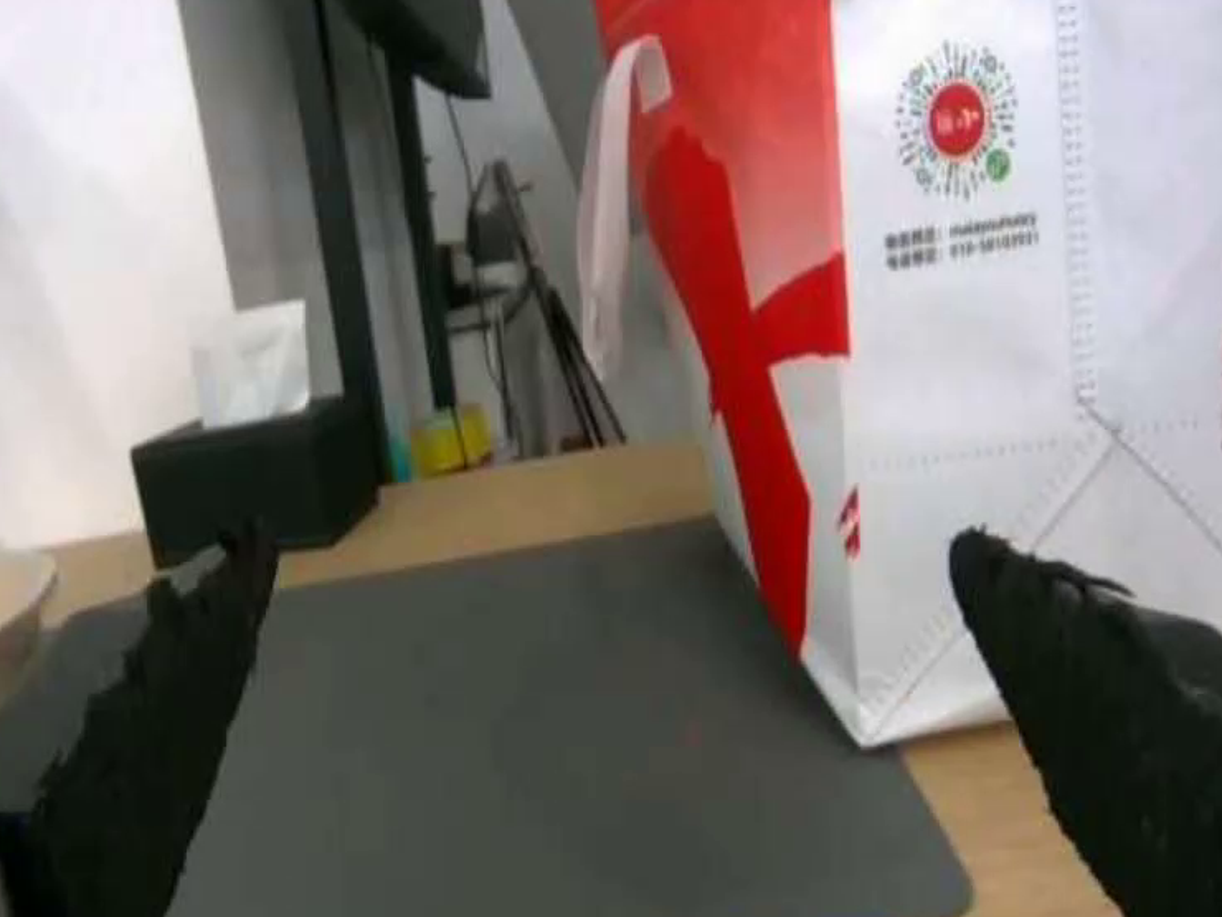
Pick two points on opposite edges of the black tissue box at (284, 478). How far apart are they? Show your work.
True size: about 23.0 cm
Opposite edges: (142, 507), (376, 461)
Apparent size = sqrt((376 - 142)^2 + (507 - 461)^2) = 238 px
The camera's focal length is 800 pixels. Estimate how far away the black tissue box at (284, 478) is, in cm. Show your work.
Depth = focal length * true size / apparent size = 800 * 23.0 / 238 = 77.3 cm
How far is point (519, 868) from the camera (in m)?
0.35
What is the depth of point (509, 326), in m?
2.70
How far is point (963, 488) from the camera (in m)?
0.33
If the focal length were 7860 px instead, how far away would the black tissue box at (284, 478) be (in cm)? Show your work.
Depth = focal length * true size / apparent size = 7860 * 23.0 / 238 = 759.6 cm
